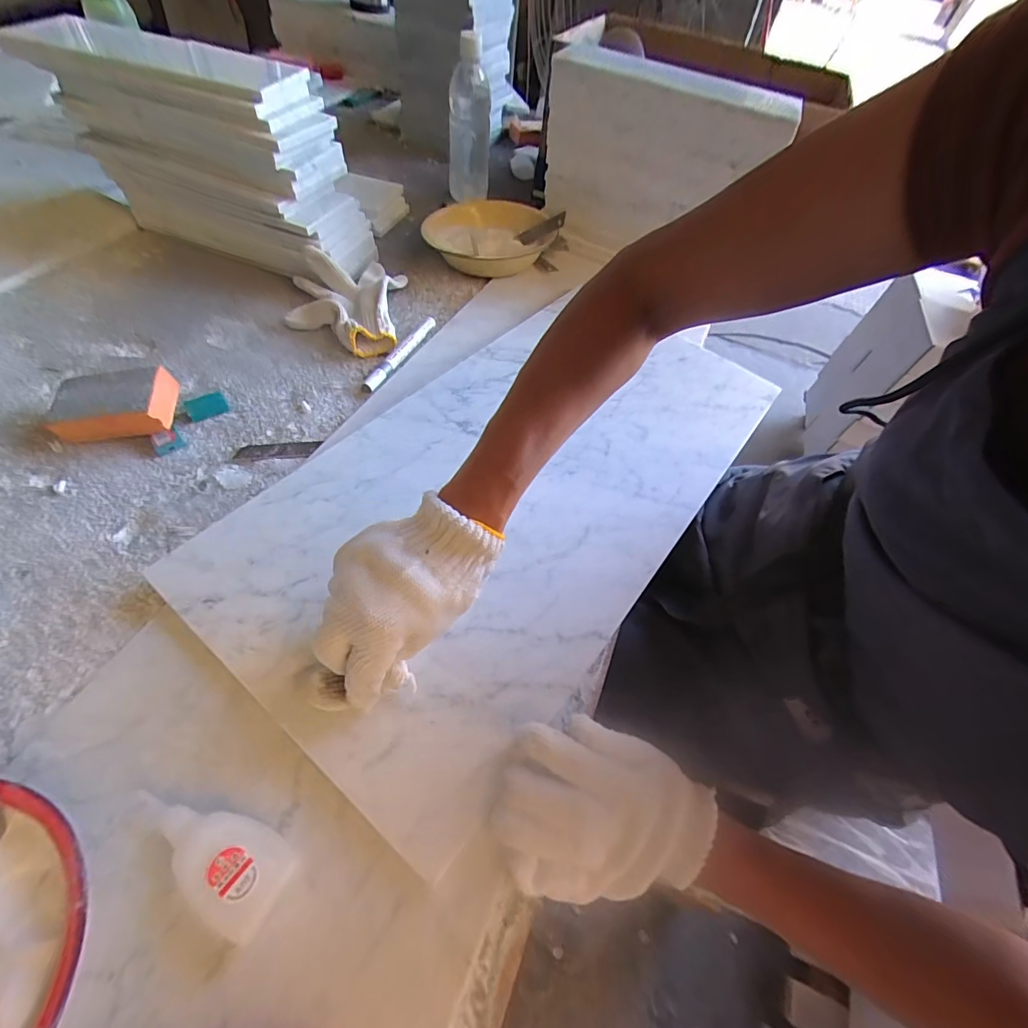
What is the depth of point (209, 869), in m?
0.26
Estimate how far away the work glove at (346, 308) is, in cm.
57.3
